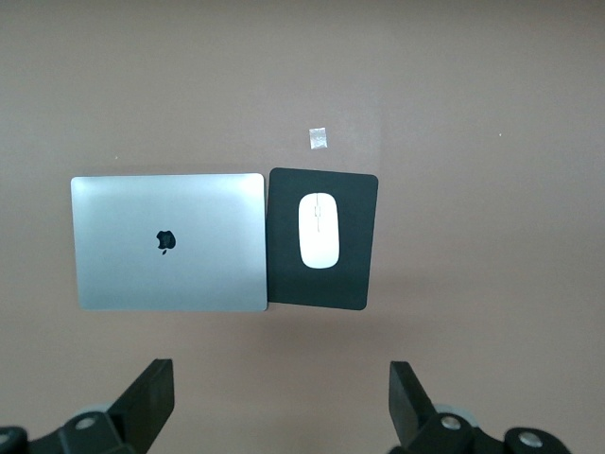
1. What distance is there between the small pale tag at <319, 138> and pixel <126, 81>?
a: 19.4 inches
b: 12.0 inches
b
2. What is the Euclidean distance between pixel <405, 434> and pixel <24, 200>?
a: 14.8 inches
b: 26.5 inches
b
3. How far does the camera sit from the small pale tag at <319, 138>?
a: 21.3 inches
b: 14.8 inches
a
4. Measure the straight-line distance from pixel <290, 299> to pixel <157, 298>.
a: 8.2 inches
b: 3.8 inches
a
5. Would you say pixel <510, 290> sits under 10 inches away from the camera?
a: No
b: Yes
a
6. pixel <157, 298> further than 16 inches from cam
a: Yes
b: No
a
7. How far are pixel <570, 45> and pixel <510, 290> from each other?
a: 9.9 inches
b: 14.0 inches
b
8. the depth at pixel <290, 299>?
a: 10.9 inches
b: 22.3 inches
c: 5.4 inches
b
